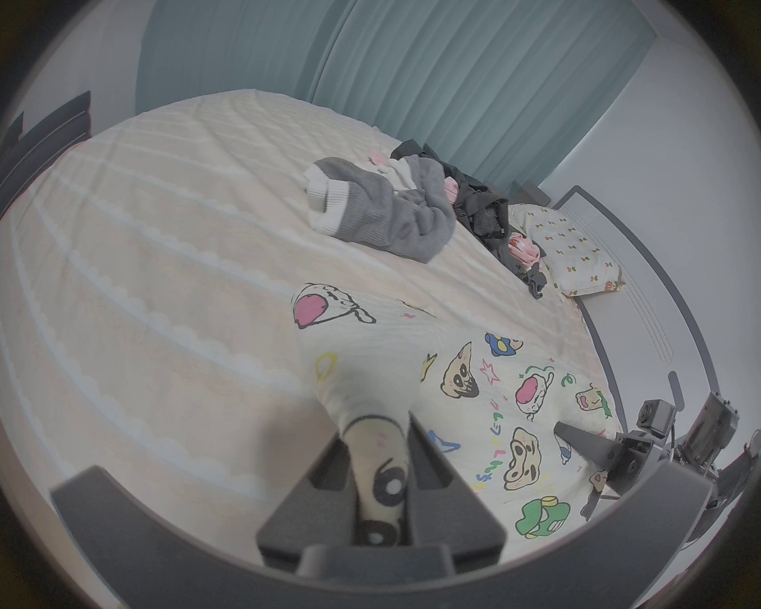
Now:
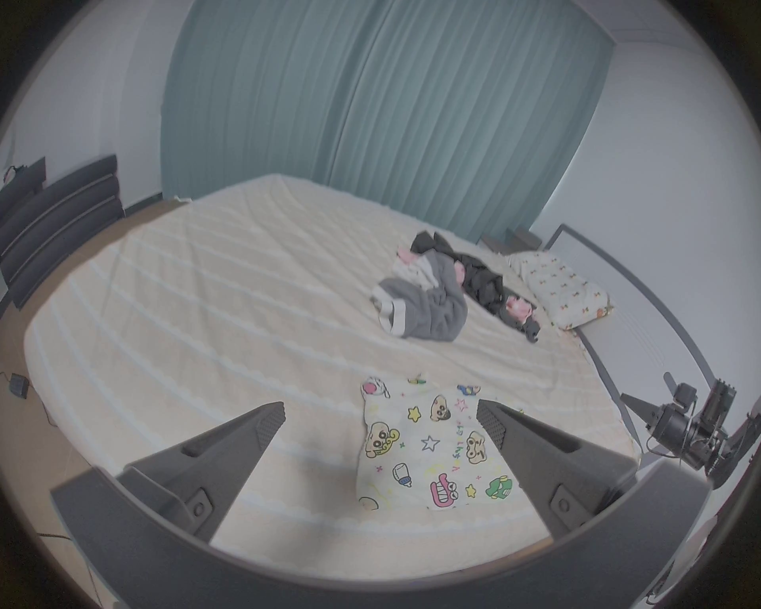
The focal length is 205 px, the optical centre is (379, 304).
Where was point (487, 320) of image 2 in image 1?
[482, 254]
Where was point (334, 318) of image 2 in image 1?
[233, 202]
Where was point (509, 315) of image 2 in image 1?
[511, 255]
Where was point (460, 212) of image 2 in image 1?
[463, 152]
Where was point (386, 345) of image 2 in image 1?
[304, 244]
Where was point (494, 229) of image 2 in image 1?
[498, 179]
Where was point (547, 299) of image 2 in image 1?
[553, 257]
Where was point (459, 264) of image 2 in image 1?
[451, 180]
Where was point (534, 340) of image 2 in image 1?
[537, 296]
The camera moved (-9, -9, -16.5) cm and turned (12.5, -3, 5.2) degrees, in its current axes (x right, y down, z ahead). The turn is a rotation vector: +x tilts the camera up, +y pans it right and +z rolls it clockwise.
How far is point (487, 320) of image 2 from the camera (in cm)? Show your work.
Same point in image 1: (482, 254)
Lens distortion: too large to triangulate
Depth by eye ≈ 60.5 cm
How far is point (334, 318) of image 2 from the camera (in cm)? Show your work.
Same point in image 1: (233, 202)
Lens distortion: too large to triangulate
Depth by eye ≈ 40.0 cm
